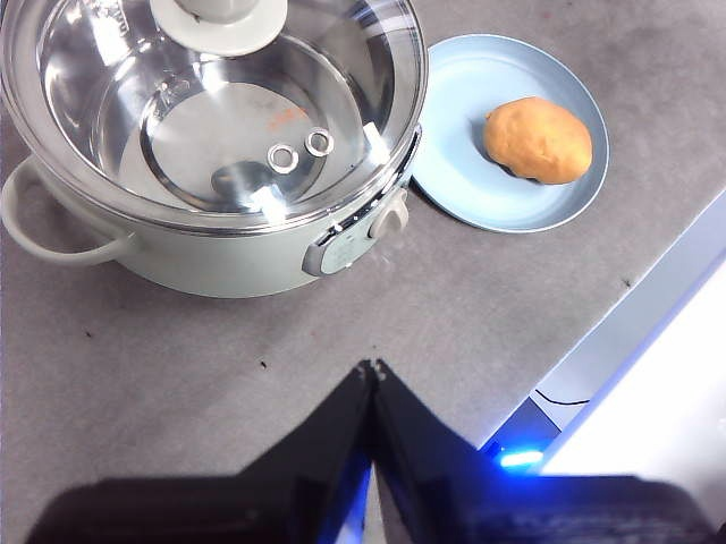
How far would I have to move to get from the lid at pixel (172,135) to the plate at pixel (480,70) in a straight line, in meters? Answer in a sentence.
The distance of the lid at pixel (172,135) from the plate at pixel (480,70) is about 0.29 m.
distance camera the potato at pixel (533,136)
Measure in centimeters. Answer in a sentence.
Looking through the camera, the potato at pixel (533,136) is about 43 cm away.
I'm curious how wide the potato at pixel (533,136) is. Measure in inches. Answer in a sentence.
The potato at pixel (533,136) is roughly 3 in across.
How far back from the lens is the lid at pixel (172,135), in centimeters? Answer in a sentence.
The distance from the camera to the lid at pixel (172,135) is 38 cm.
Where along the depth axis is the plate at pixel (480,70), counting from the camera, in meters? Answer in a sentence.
The depth of the plate at pixel (480,70) is 0.49 m.
